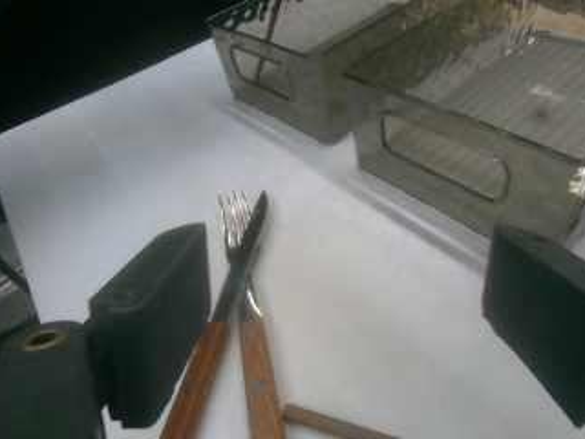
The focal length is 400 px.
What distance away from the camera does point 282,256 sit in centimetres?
25.5

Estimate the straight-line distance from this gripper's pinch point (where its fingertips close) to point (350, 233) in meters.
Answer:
0.147

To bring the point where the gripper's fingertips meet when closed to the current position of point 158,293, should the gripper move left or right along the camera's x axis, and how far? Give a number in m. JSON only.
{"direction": "left", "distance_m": 0.038}

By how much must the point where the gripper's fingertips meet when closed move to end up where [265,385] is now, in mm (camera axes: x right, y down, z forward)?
(-26, 72, 76)

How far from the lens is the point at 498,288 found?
90 mm

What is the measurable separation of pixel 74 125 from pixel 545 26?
49.2 centimetres

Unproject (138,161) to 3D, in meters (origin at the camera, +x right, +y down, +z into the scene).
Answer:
(-0.139, -0.052, 0.365)

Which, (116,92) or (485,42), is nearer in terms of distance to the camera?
(485,42)

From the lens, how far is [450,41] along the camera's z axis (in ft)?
0.992

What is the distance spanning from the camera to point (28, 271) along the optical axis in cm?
29.5

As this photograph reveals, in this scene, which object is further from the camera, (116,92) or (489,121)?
(116,92)

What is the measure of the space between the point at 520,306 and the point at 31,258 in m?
0.328

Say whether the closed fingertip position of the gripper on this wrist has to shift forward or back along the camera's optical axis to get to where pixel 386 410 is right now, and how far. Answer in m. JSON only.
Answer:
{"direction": "forward", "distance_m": 0.068}

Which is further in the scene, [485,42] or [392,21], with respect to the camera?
[485,42]

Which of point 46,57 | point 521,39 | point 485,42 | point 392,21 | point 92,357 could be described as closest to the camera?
point 92,357

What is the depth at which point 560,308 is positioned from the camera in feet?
0.233

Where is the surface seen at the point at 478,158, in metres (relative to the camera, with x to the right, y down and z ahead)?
(0.133, -0.044, 0.278)

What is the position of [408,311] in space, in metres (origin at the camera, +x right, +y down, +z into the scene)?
(0.063, 0.050, 0.211)

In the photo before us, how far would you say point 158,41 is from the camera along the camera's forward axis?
2.829 ft

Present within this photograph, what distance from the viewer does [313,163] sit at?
0.312 metres

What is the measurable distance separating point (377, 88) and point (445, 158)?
8.9cm

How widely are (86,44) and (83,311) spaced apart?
2.643ft

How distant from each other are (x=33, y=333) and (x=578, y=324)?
0.091 m

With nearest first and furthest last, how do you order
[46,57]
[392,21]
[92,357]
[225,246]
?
1. [92,357]
2. [225,246]
3. [392,21]
4. [46,57]

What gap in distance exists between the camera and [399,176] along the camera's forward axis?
26.3cm

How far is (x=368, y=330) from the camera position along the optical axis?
20.9cm

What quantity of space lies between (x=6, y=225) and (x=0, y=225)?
19 mm
